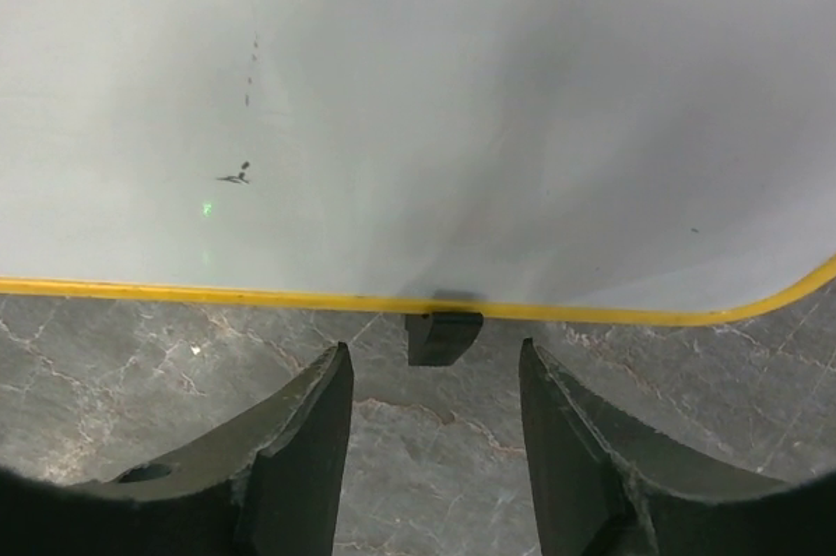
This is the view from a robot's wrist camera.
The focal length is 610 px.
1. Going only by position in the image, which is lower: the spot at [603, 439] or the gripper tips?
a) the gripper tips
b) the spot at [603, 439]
b)
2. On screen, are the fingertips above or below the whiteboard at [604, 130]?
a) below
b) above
a)
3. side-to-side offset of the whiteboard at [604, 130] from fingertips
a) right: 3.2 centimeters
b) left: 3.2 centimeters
a)
